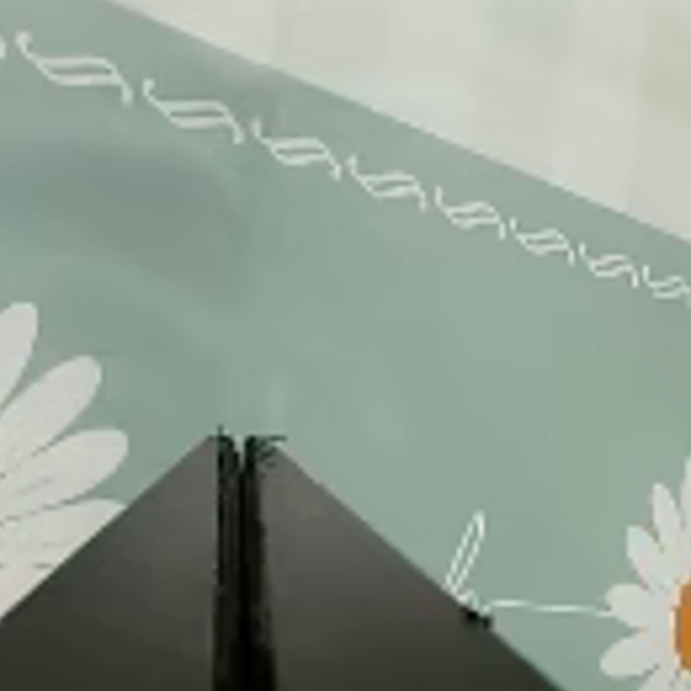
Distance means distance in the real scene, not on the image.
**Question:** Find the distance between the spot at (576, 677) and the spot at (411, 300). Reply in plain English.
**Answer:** Approximately 14.5 centimeters.

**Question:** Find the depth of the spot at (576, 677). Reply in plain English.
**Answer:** The depth is 42.6 centimeters.

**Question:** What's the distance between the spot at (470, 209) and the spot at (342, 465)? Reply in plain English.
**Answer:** About 8.8 centimeters.

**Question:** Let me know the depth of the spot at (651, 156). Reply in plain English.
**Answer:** Its depth is about 44.2 centimeters.

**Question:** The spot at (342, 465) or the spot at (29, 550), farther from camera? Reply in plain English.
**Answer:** I think the spot at (342, 465).

